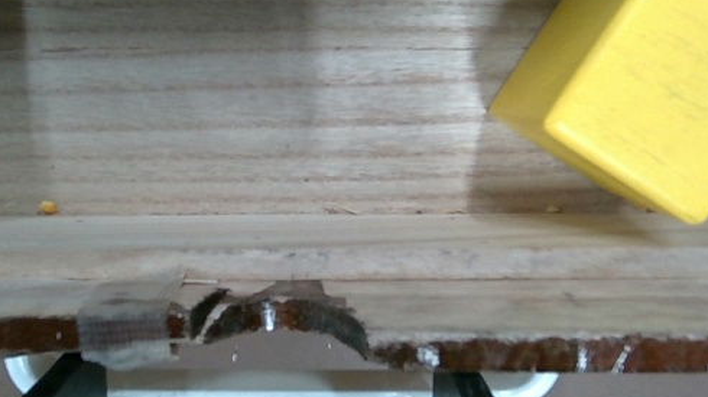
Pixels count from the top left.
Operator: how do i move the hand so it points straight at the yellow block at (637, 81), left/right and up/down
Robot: 3.5 inches right, then 3.3 inches up
